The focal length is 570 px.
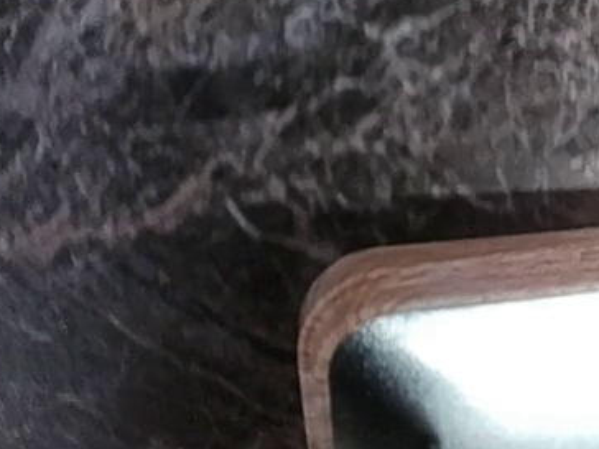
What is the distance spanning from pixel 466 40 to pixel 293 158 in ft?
0.099

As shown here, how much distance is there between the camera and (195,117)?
80 mm

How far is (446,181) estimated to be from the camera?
0.081 meters

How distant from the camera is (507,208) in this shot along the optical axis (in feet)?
0.270

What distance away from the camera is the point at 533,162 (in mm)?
80

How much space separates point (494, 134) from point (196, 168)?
0.044 m

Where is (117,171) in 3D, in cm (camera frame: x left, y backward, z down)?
(2.7, -8.2, -0.8)

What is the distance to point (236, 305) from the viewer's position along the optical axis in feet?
0.287

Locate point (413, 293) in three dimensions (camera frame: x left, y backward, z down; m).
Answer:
(-0.016, -0.078, 0.010)

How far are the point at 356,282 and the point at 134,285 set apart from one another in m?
0.035

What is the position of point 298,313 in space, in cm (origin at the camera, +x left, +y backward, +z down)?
(0.0, -8.8, 1.4)

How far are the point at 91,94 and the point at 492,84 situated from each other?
59 mm

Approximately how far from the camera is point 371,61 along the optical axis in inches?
3.02

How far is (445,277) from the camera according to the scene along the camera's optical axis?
7.7cm

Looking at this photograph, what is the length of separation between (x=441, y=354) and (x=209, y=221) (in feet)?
0.132

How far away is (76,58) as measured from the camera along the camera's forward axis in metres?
0.077

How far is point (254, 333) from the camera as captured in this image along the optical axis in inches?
3.50

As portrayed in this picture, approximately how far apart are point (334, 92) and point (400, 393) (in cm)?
4.6
